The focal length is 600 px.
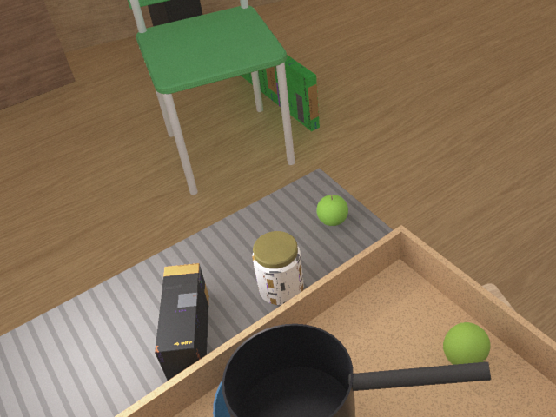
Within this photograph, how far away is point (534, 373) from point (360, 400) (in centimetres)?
26.9

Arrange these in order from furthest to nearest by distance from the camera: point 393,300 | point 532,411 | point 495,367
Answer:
1. point 393,300
2. point 495,367
3. point 532,411

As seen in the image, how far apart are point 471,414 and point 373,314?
0.729 feet

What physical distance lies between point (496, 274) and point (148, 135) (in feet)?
4.801

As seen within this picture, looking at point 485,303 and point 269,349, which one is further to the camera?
point 485,303

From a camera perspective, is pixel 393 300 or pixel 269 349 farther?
pixel 393 300

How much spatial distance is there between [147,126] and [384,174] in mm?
1021

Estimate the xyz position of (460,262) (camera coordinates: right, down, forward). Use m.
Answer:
(0.568, 0.169, 1.838)

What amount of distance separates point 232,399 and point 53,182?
1.739 metres

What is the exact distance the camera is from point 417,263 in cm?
103.3

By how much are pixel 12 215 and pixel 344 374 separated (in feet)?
5.721

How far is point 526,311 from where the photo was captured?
5.535 ft

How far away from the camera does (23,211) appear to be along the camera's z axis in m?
2.215

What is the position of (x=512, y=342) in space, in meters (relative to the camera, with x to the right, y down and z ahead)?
(0.365, 0.208, 0.910)

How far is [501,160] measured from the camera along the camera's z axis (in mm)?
2155

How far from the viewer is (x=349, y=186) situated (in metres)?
2.137

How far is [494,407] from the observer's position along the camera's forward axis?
0.858 meters

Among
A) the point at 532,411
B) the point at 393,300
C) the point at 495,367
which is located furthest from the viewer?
the point at 393,300

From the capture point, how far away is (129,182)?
2271 millimetres

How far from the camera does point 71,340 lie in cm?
102.7

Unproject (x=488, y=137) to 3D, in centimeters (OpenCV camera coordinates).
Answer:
(80.8, -27.2, 225.3)

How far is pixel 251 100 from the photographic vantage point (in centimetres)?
258.4
